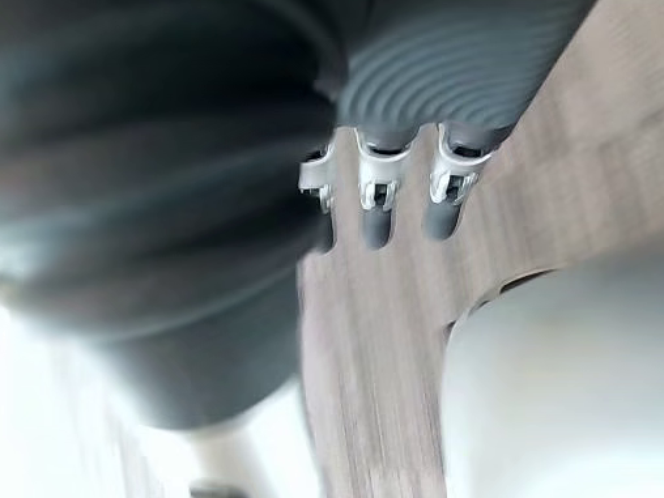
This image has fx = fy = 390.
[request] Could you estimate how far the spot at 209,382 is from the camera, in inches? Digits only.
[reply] 2.4
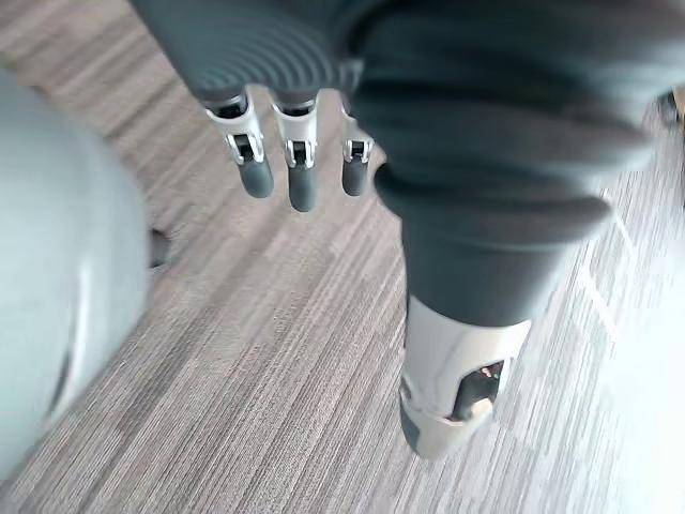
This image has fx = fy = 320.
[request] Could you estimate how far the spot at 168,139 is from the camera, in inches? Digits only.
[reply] 20.0
